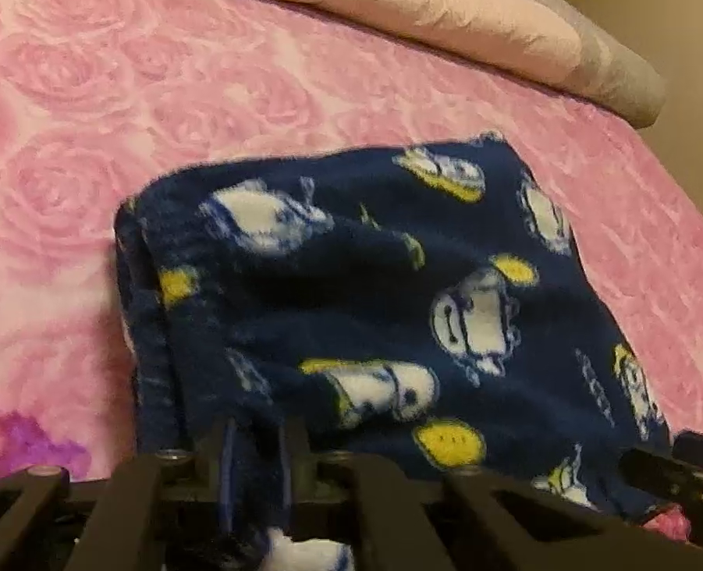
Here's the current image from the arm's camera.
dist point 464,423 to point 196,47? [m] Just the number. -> 0.447
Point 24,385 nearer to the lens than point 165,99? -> Yes
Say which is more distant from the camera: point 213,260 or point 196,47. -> point 196,47
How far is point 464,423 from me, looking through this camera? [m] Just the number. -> 0.245
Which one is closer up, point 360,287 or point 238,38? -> point 360,287
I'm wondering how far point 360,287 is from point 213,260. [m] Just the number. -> 0.064
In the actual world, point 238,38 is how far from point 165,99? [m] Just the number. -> 0.177
